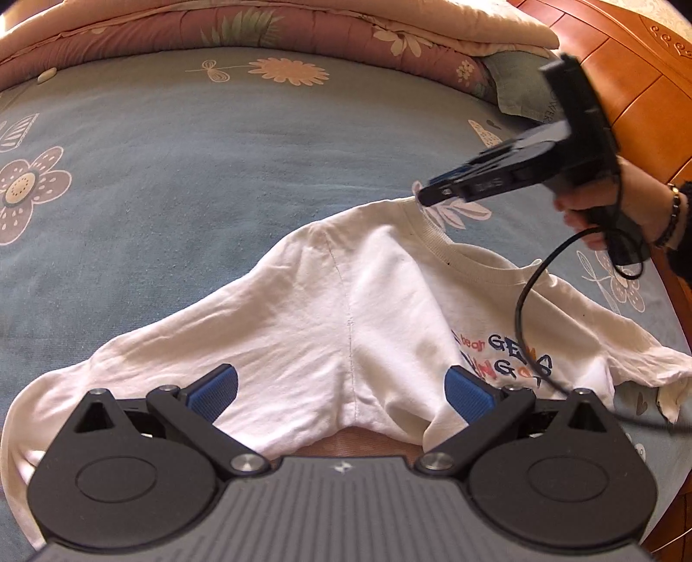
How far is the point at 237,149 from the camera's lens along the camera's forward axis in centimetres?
33.0

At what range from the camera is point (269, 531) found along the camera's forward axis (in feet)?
0.13

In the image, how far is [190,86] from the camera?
1.284ft

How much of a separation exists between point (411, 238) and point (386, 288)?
0.243 ft

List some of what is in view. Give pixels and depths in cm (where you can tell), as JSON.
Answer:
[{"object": "blue flowered bedsheet", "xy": [216, 151], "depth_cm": 32.0}, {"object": "white T-shirt", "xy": [346, 311], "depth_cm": 25.6}, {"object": "folded pink flowered quilt", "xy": [302, 26], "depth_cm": 50.3}, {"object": "wooden headboard", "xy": [639, 78]}, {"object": "black cable", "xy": [519, 311]}]

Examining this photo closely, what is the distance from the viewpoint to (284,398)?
0.21m

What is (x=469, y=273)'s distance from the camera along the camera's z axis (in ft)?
0.99

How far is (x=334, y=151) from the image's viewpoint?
14.57 inches

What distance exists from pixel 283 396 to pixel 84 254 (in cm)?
21.5

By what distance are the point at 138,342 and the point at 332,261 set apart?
17.3 centimetres

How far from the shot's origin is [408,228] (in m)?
0.31

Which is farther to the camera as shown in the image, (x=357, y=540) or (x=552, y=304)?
(x=552, y=304)

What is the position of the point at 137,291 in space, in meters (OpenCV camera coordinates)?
(-0.162, 0.000, 0.218)

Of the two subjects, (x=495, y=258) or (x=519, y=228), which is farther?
(x=519, y=228)

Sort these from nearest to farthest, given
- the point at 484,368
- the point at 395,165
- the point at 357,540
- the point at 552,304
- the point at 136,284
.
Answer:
the point at 357,540 < the point at 136,284 < the point at 484,368 < the point at 552,304 < the point at 395,165

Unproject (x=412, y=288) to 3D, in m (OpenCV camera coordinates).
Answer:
(0.057, -0.002, 0.259)

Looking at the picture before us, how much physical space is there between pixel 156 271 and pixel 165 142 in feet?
0.61

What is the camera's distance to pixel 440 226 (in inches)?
13.64
